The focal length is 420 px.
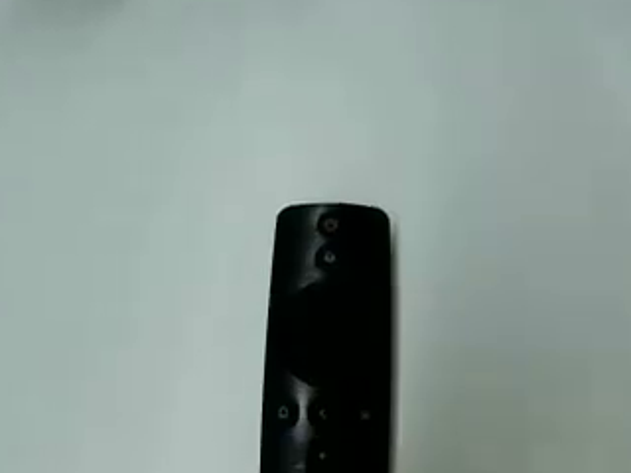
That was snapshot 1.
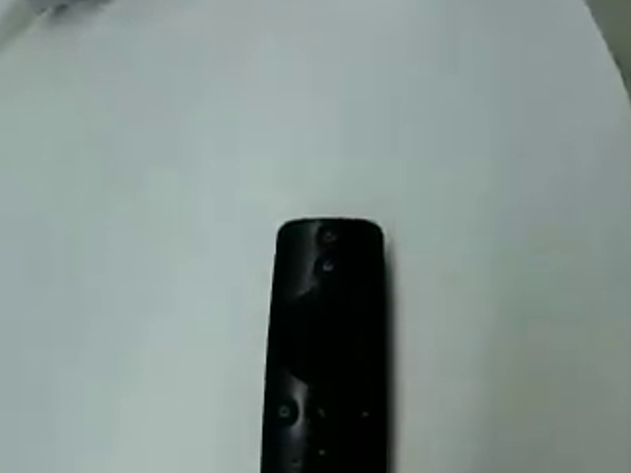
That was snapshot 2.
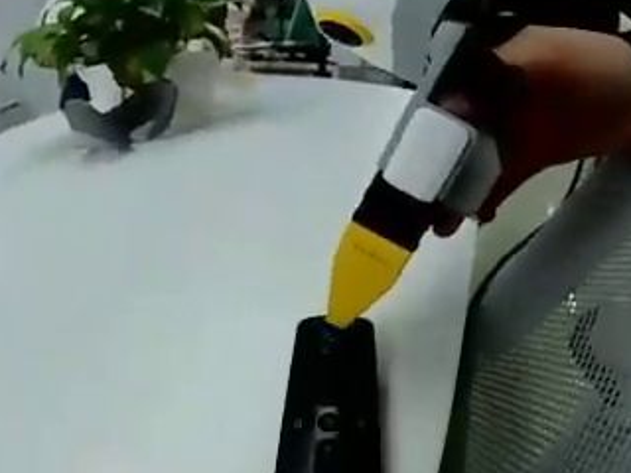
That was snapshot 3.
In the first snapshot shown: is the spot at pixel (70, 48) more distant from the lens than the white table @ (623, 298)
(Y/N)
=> Y.
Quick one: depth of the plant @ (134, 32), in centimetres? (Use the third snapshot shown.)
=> 53 centimeters.
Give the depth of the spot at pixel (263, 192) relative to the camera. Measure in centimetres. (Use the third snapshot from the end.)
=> 16 centimeters.
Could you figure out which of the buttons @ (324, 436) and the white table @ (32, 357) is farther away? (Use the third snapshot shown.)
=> The white table.
